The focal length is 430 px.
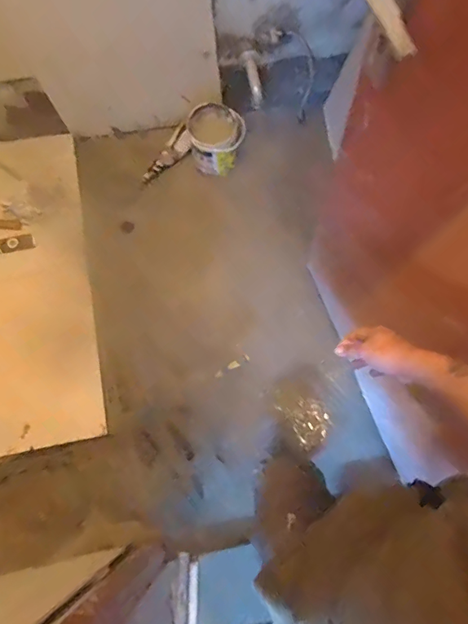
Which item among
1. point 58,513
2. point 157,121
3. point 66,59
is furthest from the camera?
point 157,121

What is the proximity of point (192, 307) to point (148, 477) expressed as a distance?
1.927ft

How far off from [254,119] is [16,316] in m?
1.04

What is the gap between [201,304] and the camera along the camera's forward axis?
156.6 centimetres

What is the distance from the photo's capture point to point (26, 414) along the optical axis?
4.514 feet

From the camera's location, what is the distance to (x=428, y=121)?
0.62 meters

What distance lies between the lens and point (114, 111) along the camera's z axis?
1.56 metres

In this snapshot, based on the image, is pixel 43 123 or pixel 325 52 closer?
pixel 325 52

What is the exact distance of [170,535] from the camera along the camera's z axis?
4.234 feet

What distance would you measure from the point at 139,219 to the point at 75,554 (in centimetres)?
110.8

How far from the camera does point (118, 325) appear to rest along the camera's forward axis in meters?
1.53

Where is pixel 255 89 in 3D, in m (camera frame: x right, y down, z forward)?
(0.066, -0.695, 1.363)

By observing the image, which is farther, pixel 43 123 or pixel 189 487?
pixel 43 123

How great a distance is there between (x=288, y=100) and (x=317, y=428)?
1142 mm

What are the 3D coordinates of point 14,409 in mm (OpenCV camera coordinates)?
(-695, 311, 1380)

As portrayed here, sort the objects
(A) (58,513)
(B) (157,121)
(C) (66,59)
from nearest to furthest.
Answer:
(A) (58,513) < (C) (66,59) < (B) (157,121)

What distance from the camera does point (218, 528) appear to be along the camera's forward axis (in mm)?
1316

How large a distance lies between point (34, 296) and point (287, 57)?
116.0 cm

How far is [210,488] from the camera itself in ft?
4.46

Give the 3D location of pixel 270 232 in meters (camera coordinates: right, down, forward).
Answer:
(0.129, -0.276, 1.511)

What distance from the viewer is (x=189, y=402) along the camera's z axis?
1.46 metres

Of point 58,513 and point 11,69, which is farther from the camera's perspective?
point 11,69

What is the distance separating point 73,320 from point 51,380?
0.22 metres
